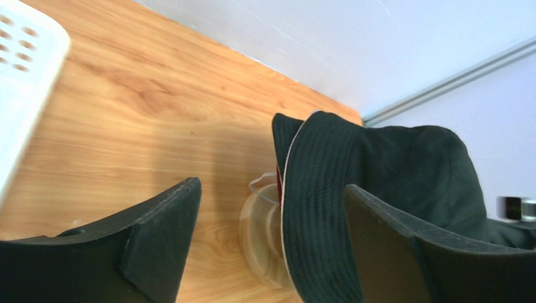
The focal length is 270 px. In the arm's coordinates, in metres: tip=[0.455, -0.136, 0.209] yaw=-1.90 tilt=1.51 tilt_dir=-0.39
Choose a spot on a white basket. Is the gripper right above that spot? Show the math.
White basket: pixel (34, 38)
Going straight down, the gripper lands at: (135, 255)
Offset right in the image ~ -0.144 m
Offset up in the image ~ 0.117 m
Image right, in the arm's axes = (cos(yaw), sin(yaw)) = (cos(-1.90), sin(-1.90)) = (-0.323, -0.946)
Image up, in the arm's axes = (-sin(yaw), cos(yaw)) = (0.946, -0.323)
Move = offset right * image right + offset up * image up = -0.144 * (-0.323, -0.946) + 0.117 * (0.946, -0.323) = (0.157, 0.098) m
Target = tip + move = (0.455, -0.136) + (0.157, 0.098) = (0.612, -0.038) m
Length of the move = sqrt(0.157**2 + 0.098**2) = 0.185 m
Lined up (within 0.02 m)? 0.185 >= 0.02, so no
